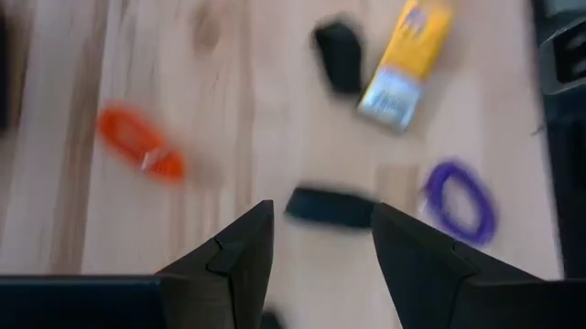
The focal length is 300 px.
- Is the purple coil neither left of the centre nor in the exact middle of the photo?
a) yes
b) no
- a)
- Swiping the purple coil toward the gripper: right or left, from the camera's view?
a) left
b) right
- a)
